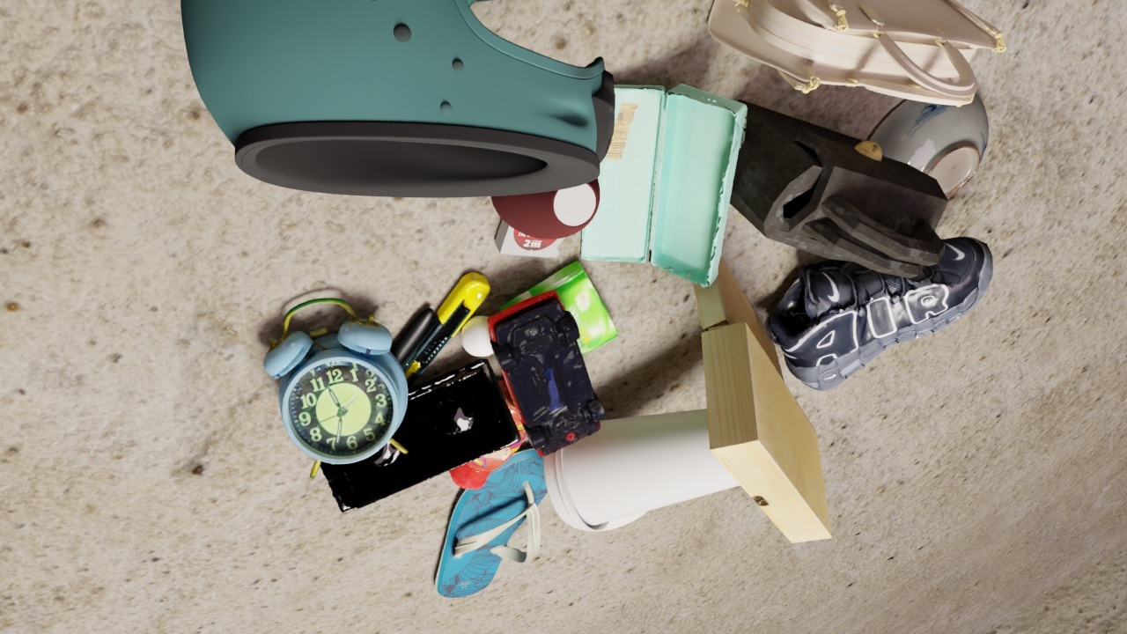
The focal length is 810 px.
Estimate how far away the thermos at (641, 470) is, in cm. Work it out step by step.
Edges: (547, 493), (708, 438)
Actual span across the line of sight ≈ 18.8 cm
Span in the image = √((708 - 547)² + (493 - 438)²) = 170 px
Depth = focal length · actual span / span in the image = 810 · 18.8 / 170 = 89.6 cm
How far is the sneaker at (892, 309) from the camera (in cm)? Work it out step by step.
Edges: (782, 354), (985, 243)
Actual span across the line of sight ≈ 25.3 cm
Span in the image = √((985 - 782)² + (354 - 243)²) = 231 px
Depth = focal length · actual span / span in the image = 810 · 25.3 / 231 = 88.7 cm
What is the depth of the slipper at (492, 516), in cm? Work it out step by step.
Edges: (516, 453), (469, 595)
Actual span across the line of sight ≈ 18.7 cm
Span in the image = √((516 - 469)² + (595 - 453)²) = 150 px
Depth = focal length · actual span / span in the image = 810 · 18.7 / 150 = 101.0 cm
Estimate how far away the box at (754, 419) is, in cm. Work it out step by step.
Edges: (694, 285), (815, 540)
Actual span across the line of sight ≈ 29.0 cm
Span in the image = √((815 - 694)² + (540 - 285)²) = 282 px
Depth = focal length · actual span / span in the image = 810 · 29.0 / 282 = 83.3 cm
